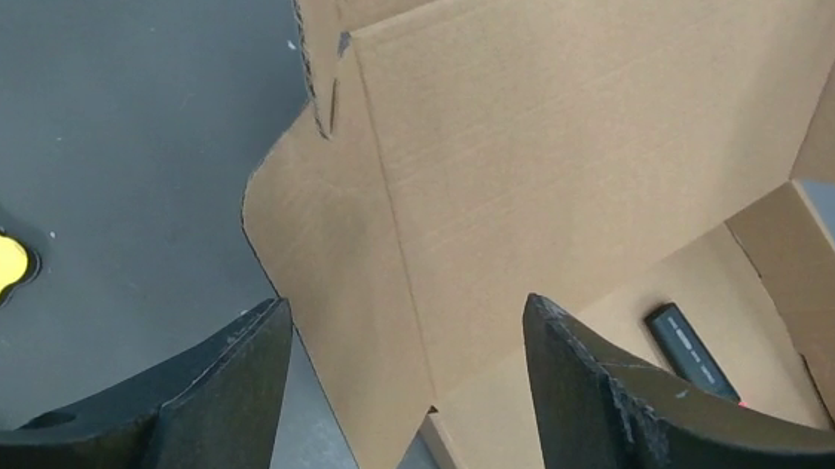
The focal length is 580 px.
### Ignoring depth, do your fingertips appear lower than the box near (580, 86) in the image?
Yes.

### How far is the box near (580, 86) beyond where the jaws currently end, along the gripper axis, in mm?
85 mm in the pointing direction.

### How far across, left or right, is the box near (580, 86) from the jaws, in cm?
It comes to 5.9 cm to the right.

